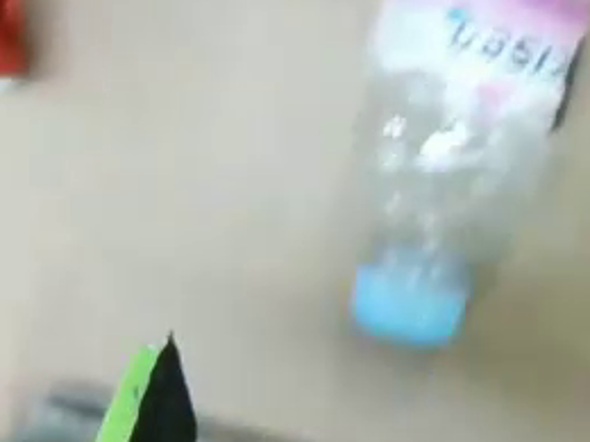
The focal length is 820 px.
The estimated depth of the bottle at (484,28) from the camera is 7.6 inches.
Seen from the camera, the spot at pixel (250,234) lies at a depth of 10.7 inches.
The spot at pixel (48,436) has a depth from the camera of 10.6 inches.
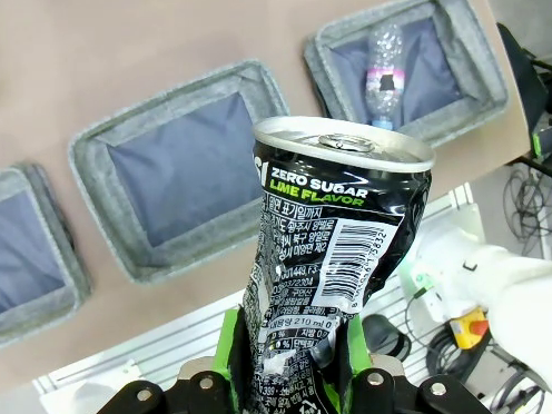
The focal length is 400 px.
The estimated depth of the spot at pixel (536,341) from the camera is 18.1 inches.
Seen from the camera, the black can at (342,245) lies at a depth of 4.3 inches.
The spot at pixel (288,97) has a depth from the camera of 23.4 inches.
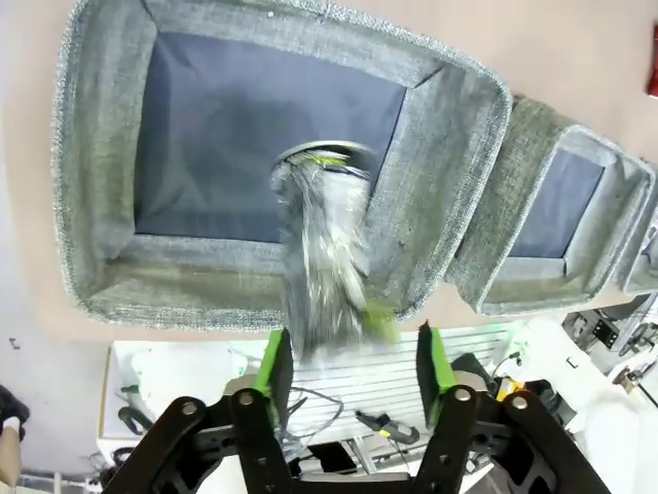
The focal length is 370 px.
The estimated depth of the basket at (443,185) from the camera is 11.6 inches.
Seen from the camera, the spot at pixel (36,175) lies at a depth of 9.0 inches.
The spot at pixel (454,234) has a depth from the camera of 11.1 inches.
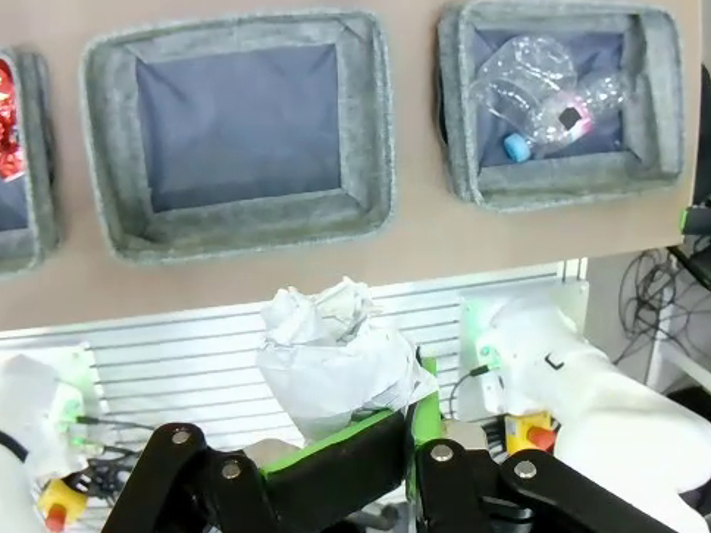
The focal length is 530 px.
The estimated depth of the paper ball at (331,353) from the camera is 5.1 inches.
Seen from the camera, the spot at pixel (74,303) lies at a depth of 22.3 inches.
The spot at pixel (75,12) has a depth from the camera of 18.0 inches.
